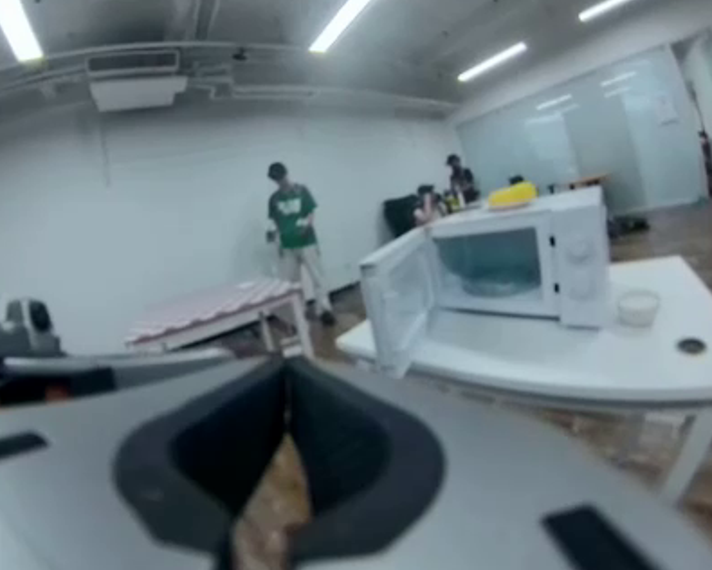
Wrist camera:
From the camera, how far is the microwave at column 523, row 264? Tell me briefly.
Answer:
The microwave at column 523, row 264 sits 32.6 inches from the camera.
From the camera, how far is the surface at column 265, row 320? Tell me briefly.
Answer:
The surface at column 265, row 320 sits 97.4 inches from the camera.
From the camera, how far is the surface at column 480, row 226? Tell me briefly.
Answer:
The surface at column 480, row 226 sits 25.9 inches from the camera.
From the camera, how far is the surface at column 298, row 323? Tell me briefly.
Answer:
The surface at column 298, row 323 sits 63.7 inches from the camera.
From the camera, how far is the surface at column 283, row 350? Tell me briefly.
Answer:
The surface at column 283, row 350 sits 95.2 inches from the camera.
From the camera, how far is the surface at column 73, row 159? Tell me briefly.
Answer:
The surface at column 73, row 159 sits 65.8 inches from the camera.
